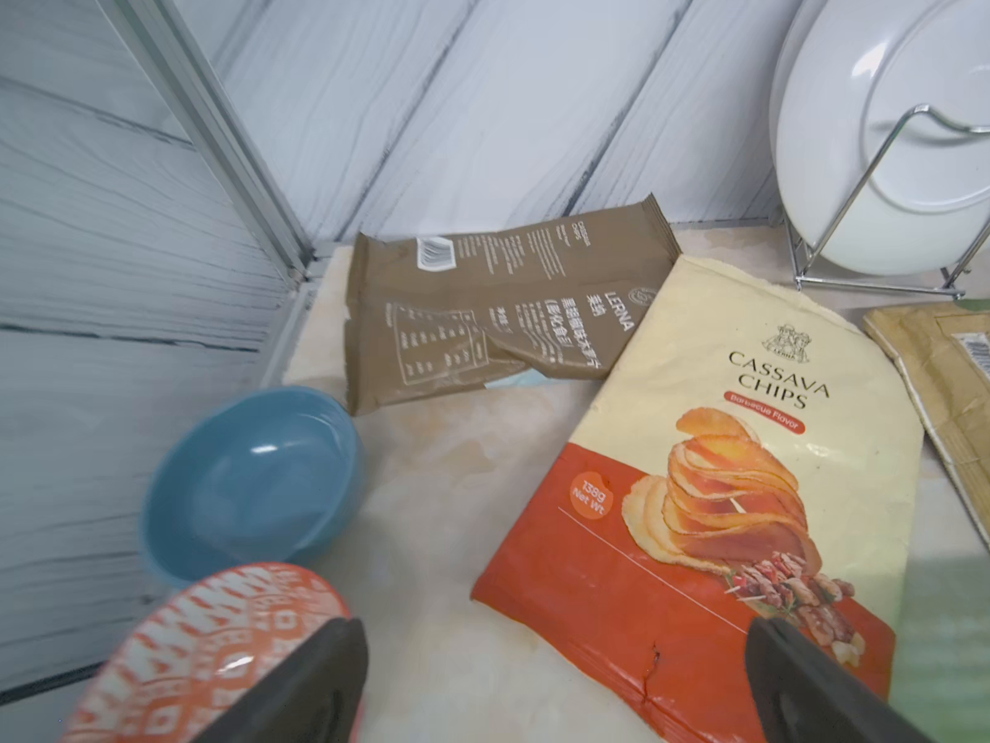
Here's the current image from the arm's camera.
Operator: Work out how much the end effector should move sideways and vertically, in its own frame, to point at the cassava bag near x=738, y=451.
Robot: right by 11.4 centimetres and down by 4.9 centimetres
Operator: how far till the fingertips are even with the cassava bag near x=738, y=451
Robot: 13.8 centimetres
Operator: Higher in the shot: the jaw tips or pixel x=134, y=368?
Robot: pixel x=134, y=368
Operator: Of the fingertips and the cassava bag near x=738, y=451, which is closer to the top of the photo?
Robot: the cassava bag near x=738, y=451
